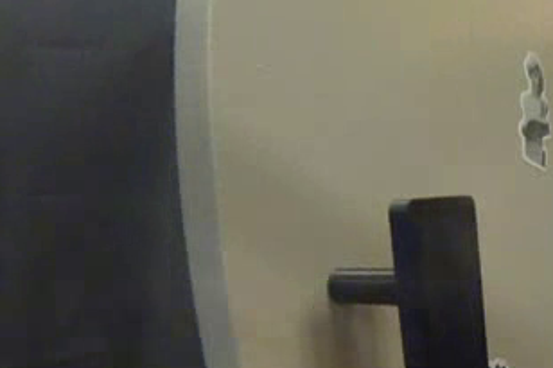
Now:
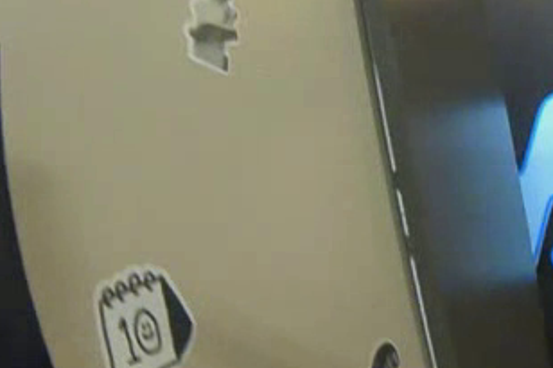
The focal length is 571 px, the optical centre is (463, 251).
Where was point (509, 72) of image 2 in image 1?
out of view
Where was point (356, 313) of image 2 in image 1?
out of view
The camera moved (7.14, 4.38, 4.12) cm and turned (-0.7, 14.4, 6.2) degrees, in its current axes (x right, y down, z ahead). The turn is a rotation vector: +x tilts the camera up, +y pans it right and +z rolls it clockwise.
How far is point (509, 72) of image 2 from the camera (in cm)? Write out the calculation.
Same point in image 1: out of view, so can't triangulate
Depth ~ 81.6 cm
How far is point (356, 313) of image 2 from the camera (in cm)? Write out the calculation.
Same point in image 1: out of view, so can't triangulate
Depth ~ 31.1 cm
